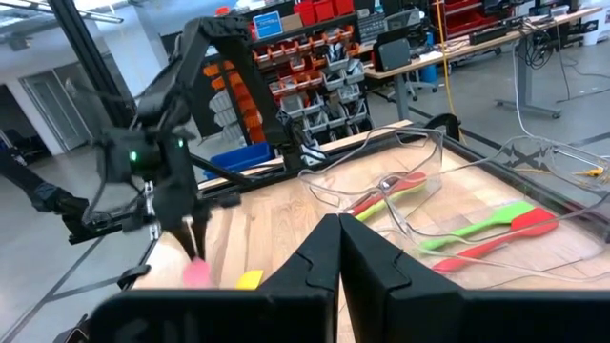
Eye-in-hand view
- depth excess of the spot at (259, 23) over the spot at (315, 210): 157 cm
- camera-to-spot at (523, 55) distance: 269 cm
- the spot at (259, 23) → the spot at (446, 242) length: 219 cm
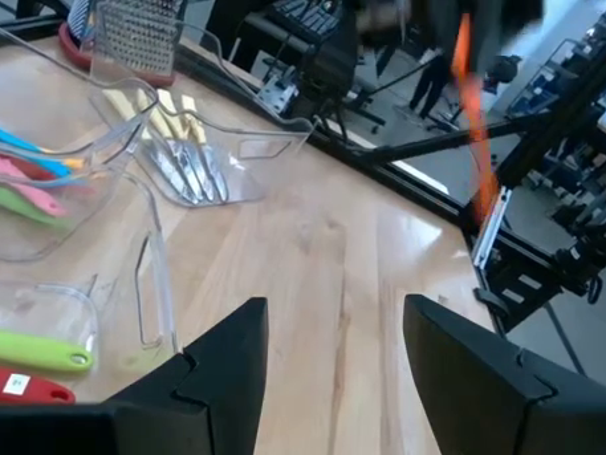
- depth excess of the spot at (261, 153) over the spot at (150, 397): 56 cm
- camera-to-spot at (375, 117) distance: 355 cm
- the spot at (190, 171) → the spot at (146, 292) length: 19 cm
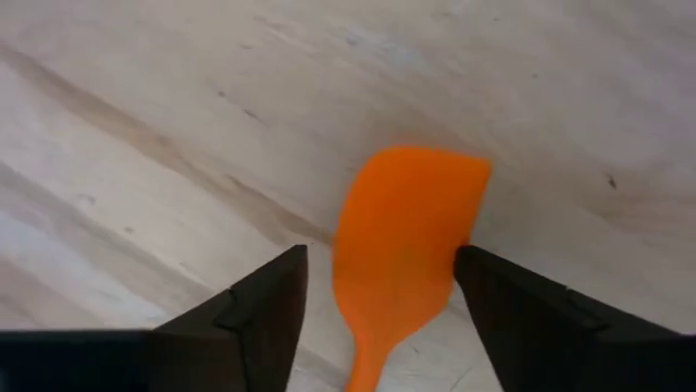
- depth excess of the spot at (566, 51) over the spot at (629, 315): 4 cm
- camera-to-spot at (375, 348) distance: 12 cm
- the spot at (375, 348) → the spot at (64, 173) length: 12 cm
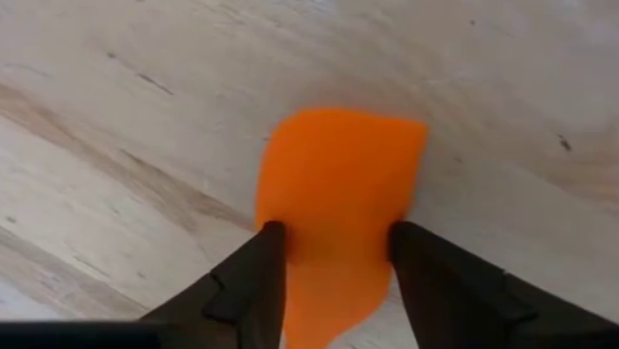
- depth excess of the spot at (217, 86) over the spot at (215, 301): 4 cm
- camera-to-spot at (601, 241) distance: 11 cm
- the spot at (369, 256) → the spot at (194, 222) length: 5 cm
